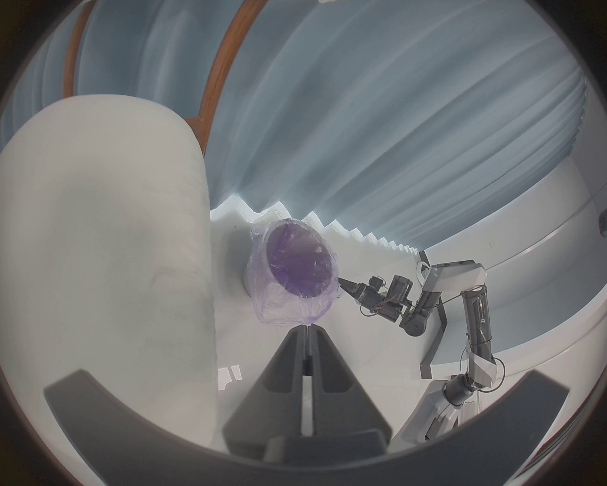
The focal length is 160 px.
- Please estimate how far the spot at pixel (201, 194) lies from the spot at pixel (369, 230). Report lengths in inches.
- Roughly 44.7 inches in a straight line.
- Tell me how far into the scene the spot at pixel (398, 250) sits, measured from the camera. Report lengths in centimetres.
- 151.0 centimetres, roughly.
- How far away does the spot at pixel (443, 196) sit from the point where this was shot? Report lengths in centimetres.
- 81.4 centimetres or so.
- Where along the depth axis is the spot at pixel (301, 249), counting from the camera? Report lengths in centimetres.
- I'd say 51.9 centimetres.
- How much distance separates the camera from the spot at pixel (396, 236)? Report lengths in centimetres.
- Estimated at 128.8 centimetres.
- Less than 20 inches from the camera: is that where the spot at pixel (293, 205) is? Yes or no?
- no
